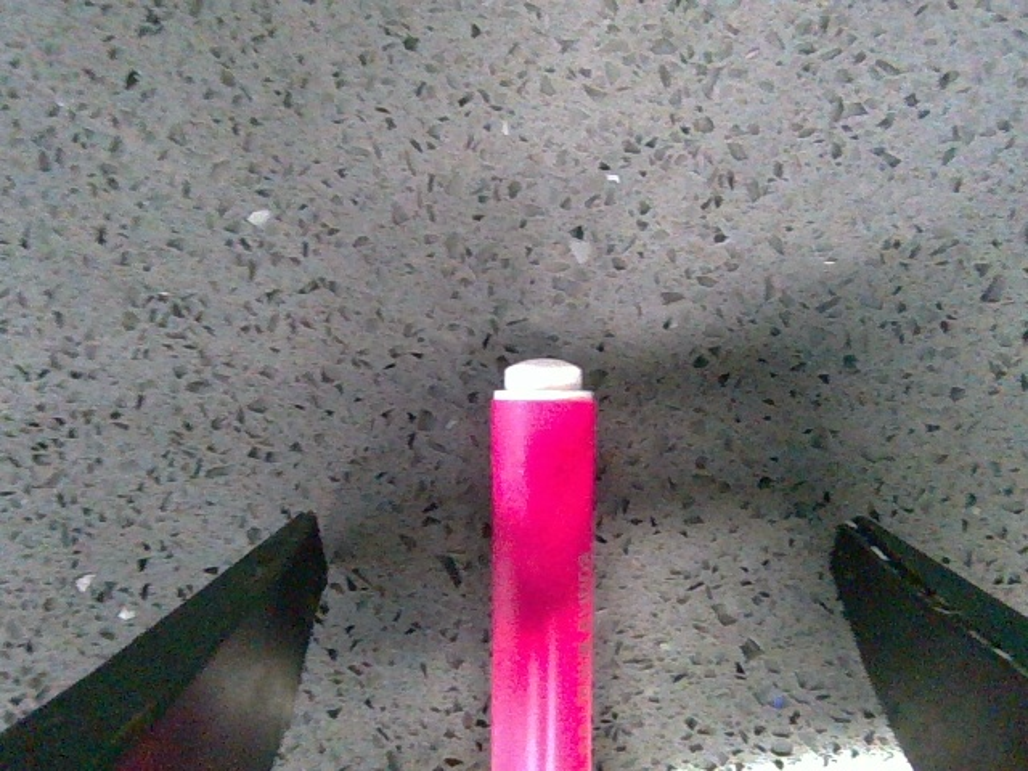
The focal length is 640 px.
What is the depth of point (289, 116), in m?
0.104
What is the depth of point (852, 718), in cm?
10.0
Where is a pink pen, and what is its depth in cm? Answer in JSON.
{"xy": [543, 416], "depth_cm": 9.0}
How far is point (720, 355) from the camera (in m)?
0.101
